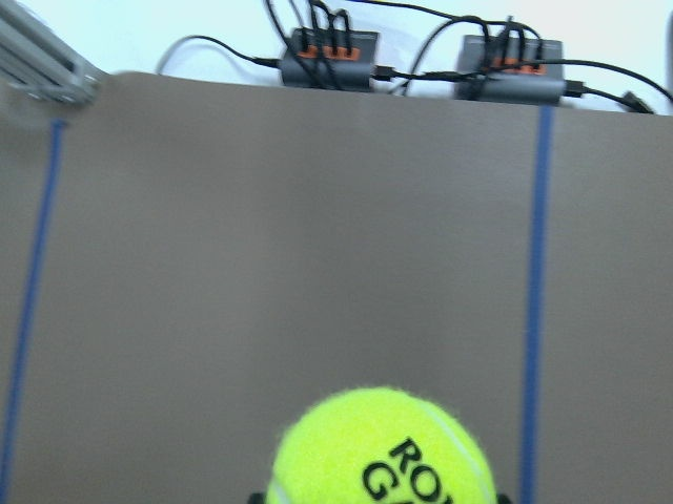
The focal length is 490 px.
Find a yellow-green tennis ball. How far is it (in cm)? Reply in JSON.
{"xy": [382, 445], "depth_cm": 12.8}
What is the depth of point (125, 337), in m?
0.427
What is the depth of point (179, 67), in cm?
53.5
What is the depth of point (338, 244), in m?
0.397
